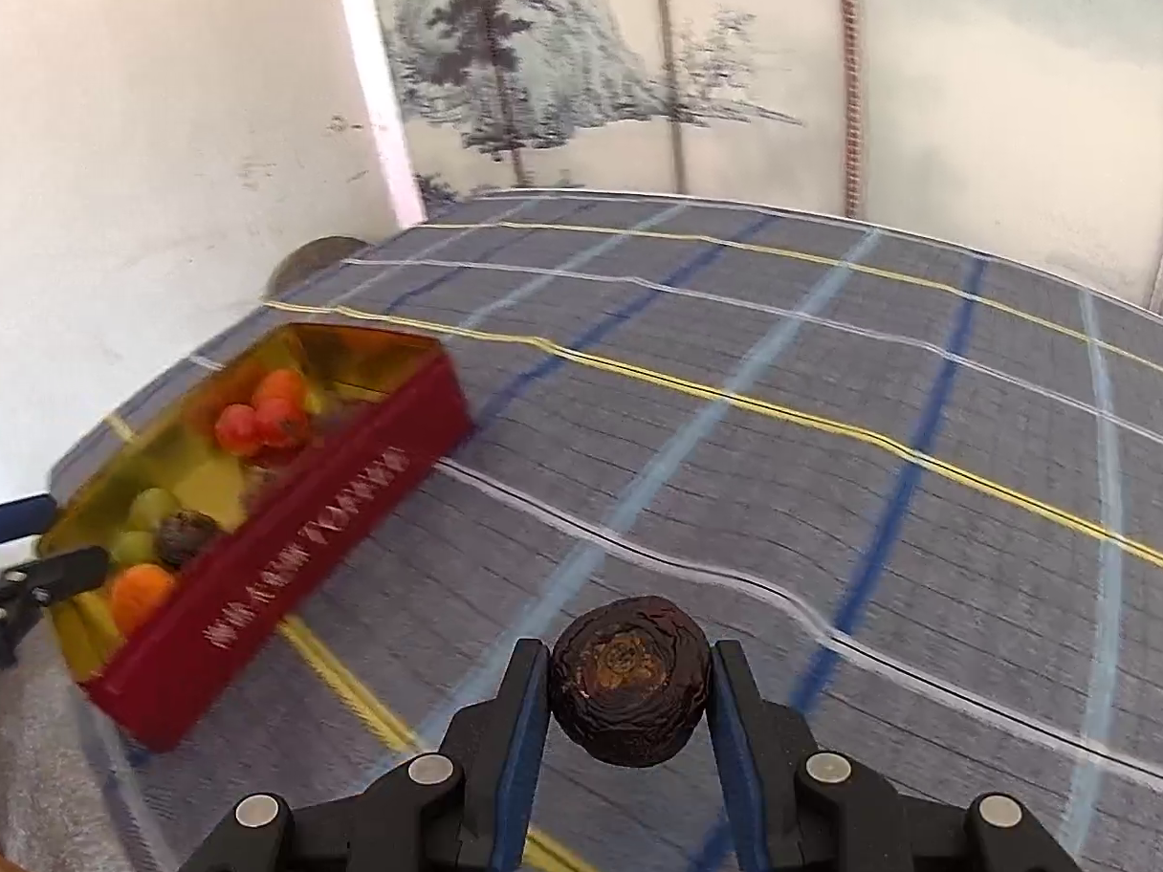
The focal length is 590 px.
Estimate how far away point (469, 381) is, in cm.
33.6
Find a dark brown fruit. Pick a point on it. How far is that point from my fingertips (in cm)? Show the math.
Where the fingertips would meet: at (631, 671), depth ≈ 12.9 cm
Dark brown fruit: at (627, 692), depth ≈ 10.5 cm
Forward = object depth - fingertip depth = 10.5 - 12.9 = -2.4 cm
Right of the fingertips ≈ -0.1 cm
Down from the fingertips ≈ -0.3 cm
Distance = √(forward² + right² + down²) = √((-2.4)² + (-0.1)² + (-0.3)²) = 2.4 cm
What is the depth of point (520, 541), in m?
0.24
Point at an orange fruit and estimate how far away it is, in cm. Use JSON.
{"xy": [139, 589], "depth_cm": 19.5}
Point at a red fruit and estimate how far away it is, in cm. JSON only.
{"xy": [239, 433], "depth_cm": 29.8}
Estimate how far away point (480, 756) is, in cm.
7.9
